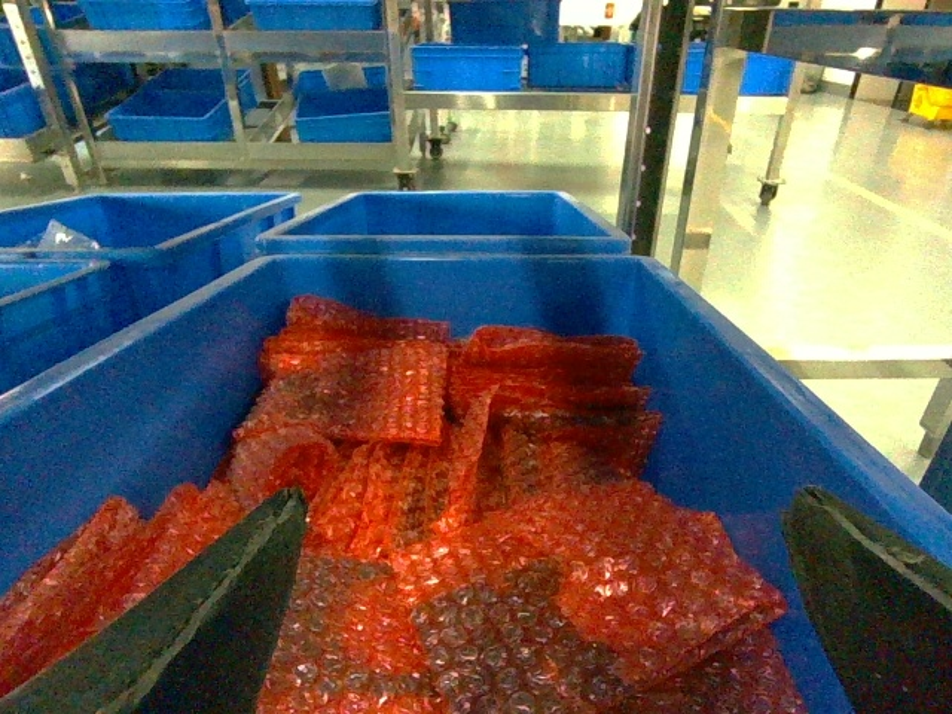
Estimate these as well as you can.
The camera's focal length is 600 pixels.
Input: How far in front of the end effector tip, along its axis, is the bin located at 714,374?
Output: 20.9 centimeters ahead.
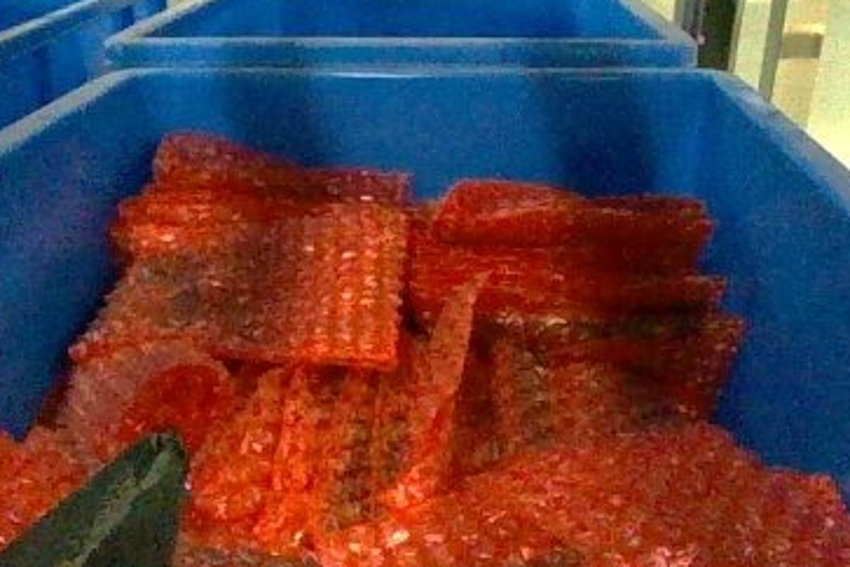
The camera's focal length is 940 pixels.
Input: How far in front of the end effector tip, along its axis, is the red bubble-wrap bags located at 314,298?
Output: 25.7 centimeters ahead.
